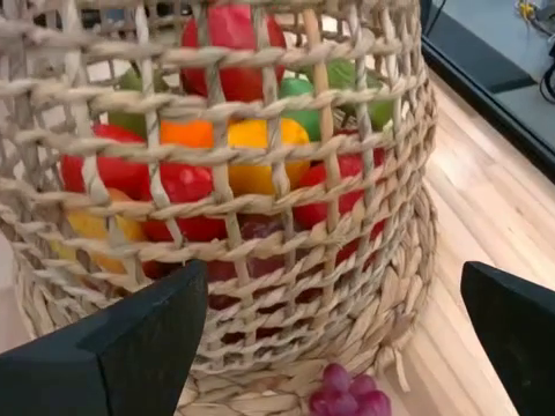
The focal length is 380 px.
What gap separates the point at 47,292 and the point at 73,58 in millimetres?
152

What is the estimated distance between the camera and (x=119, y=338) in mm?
65

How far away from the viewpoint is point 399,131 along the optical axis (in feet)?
0.641

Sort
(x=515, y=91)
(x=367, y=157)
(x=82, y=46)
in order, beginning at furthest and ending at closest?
(x=515, y=91)
(x=367, y=157)
(x=82, y=46)

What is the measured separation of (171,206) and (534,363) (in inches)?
5.51

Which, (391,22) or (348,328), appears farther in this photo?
(348,328)

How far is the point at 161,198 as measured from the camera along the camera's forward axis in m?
0.165

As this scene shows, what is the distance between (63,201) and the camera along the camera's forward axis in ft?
0.559

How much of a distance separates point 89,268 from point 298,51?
0.480 ft

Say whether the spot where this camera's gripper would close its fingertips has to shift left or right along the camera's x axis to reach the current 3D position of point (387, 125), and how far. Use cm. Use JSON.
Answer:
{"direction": "right", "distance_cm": 4.0}

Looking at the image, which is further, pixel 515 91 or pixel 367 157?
pixel 515 91

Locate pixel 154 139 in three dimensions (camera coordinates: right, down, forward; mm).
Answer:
(-51, -28, 160)

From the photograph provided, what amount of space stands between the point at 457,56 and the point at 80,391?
2.595m

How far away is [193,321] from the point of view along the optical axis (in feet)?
0.308

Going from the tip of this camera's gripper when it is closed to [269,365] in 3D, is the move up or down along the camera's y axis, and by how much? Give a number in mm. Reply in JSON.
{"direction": "down", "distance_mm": 93}

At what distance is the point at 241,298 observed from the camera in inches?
7.84

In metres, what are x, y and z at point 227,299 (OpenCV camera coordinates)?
(-0.026, 0.049, 0.202)

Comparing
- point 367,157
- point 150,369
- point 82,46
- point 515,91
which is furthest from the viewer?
point 515,91

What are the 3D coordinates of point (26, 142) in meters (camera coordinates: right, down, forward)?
(-0.106, -0.028, 0.166)

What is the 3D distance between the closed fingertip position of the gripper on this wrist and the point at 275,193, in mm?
73

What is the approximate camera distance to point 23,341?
29.3 centimetres

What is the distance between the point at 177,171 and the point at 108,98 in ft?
0.135

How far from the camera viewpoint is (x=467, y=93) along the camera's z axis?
0.479 meters

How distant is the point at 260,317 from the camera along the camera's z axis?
210 mm

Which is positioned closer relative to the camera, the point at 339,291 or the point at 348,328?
the point at 339,291

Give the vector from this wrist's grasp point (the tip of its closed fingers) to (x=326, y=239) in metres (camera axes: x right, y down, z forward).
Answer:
(0.006, -0.003, 0.083)

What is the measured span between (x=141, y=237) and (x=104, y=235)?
0.016m
